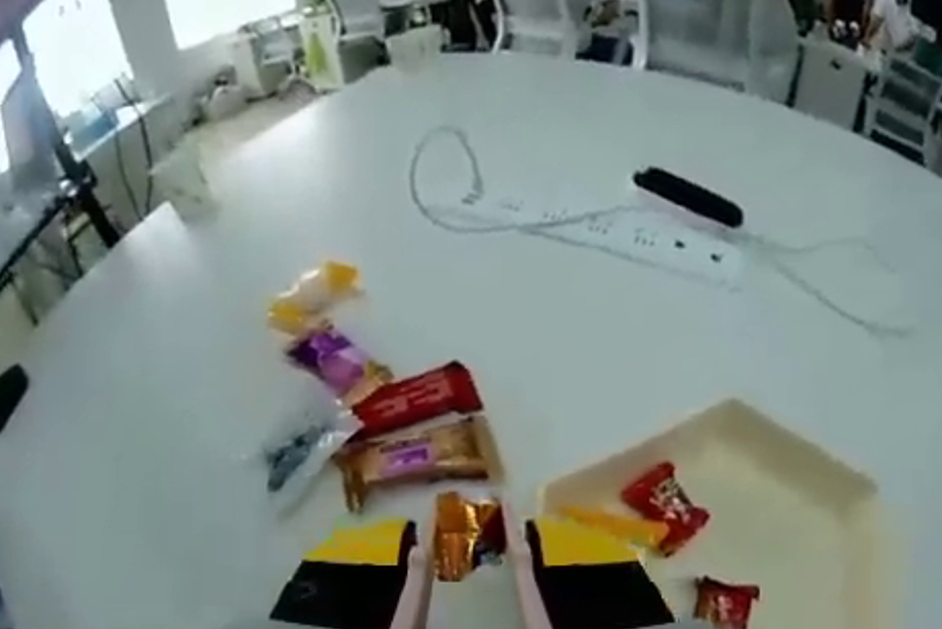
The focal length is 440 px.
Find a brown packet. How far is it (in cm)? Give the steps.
Location: (453, 451)
Opposite edges: (410, 430), (423, 482)
Apparent size = √((423 − 410)² + (482 − 430)²) = 54 px
Actual size ≈ 2.9 cm
Distance = focal length × actual size / apparent size = 440 × 2.9 / 54 = 23.6 cm
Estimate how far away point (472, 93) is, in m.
0.652
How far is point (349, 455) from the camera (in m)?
0.231
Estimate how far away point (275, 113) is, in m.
3.166
